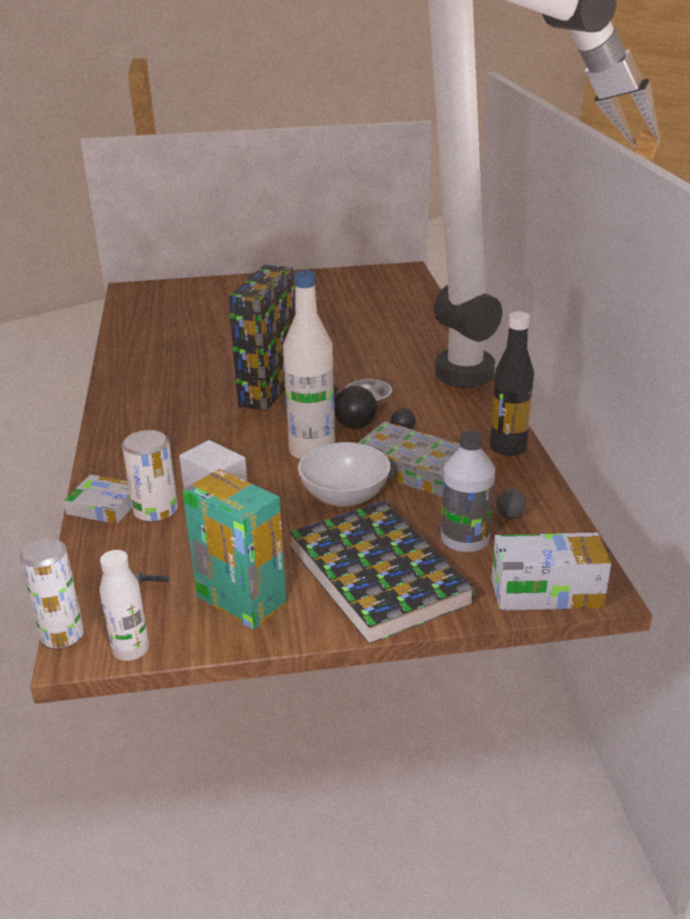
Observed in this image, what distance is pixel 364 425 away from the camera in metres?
1.560

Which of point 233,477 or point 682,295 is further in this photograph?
point 682,295

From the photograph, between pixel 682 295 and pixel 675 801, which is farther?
pixel 675 801

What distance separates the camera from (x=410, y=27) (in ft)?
13.725

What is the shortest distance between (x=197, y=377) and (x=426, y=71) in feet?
10.269

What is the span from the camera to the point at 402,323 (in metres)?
1.962

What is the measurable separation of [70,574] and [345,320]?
1031 millimetres

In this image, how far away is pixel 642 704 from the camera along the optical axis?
5.142 ft

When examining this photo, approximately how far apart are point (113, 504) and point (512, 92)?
4.020 ft

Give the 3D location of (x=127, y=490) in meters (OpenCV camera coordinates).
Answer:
(-0.325, 0.046, 1.385)

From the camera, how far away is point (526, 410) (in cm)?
146.2

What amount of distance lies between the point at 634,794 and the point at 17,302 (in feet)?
9.802

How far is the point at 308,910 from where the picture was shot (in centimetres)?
154.1

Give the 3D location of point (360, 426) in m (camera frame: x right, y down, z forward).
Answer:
(0.026, -0.055, 1.558)

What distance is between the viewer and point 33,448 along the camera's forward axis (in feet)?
9.337

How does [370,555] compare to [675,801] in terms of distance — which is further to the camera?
[675,801]

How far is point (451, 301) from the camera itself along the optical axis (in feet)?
5.431
